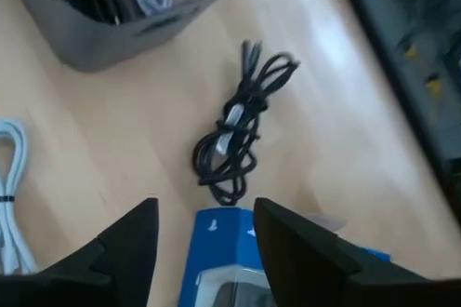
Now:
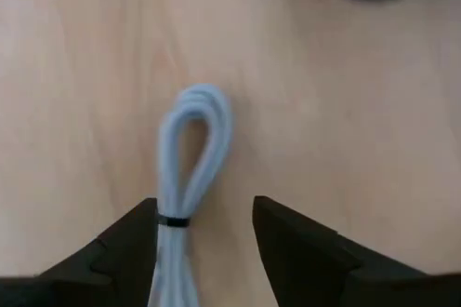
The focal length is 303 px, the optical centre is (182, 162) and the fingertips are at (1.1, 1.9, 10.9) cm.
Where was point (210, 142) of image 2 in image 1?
[16, 152]
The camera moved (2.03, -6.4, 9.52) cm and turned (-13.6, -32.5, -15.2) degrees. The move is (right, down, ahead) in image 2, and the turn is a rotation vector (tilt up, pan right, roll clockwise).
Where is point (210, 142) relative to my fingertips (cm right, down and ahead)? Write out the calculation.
In image 1: (16, 152)
Lens distortion: small
With the camera's turn undone = (16, 152) rotated by (13.6, 32.5, 15.2) degrees = (215, 64)
Parallax in y = 64 - 142 = -78 px
Pixels from centre = 64 - 162 = -98 px
Depth = (focal length * move down - pixels from centre * move ahead) / parallax = (303 * (-6.4) - (-98) * 9.52) / (-78) = (-1939.2 - (-932.96)) / (-78) = -1006.24 / (-78) = 12.9 cm
Right of the camera = (x - centre x) * depth / focal length = (210 - 182) * 12.9 / 303 = 1.2 cm
Down from the camera = (y - centre y) * depth / focal length = (142 - 162) * 12.9 / 303 = -0.9 cm
From the fingertips = (right, down, depth) - fingertips = (1.2, -0.9, 12.9) - (1.1, 1.9, 10.9) = (0.1, -2.8, 2.0) cm
Between the fingers? no
